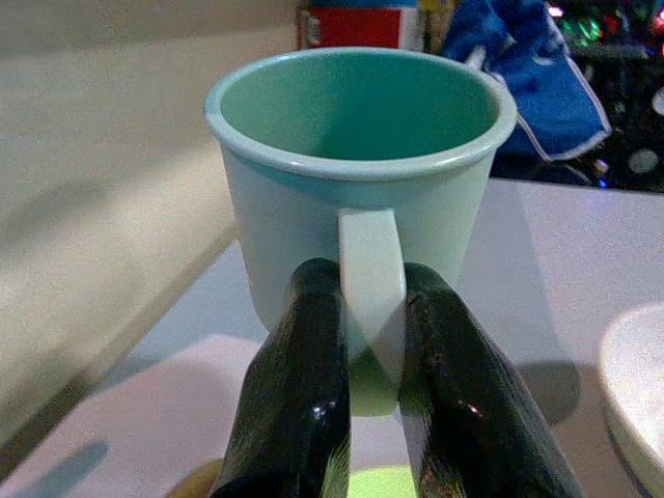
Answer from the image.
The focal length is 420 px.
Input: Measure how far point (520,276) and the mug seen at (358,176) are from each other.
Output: 33.7 centimetres
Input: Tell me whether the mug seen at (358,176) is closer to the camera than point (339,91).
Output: yes
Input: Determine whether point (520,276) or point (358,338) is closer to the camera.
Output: point (358,338)
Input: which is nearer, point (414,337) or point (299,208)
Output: point (414,337)
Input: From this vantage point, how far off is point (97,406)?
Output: 25.3 centimetres
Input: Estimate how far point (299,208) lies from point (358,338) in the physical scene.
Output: 3.2 centimetres
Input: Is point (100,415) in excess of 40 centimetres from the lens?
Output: no
